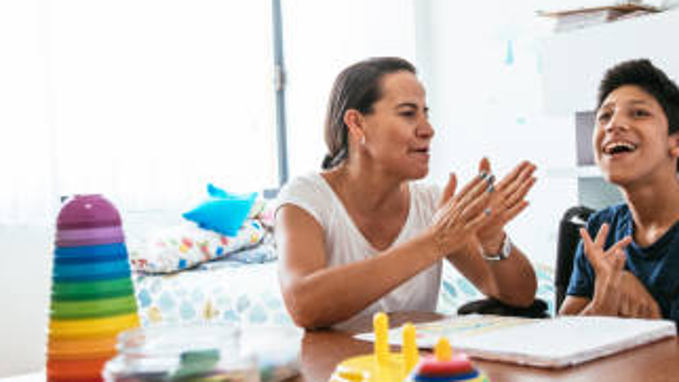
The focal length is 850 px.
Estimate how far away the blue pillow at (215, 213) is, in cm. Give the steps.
Edges: (186, 211), (241, 228)
Actual span ≈ 24.7 cm
Span in the image = √((241 − 186)² + (228 − 211)²) = 58 px
Depth = focal length × actual span ÷ span in the image = 850 × 24.7 ÷ 58 = 362.0 cm
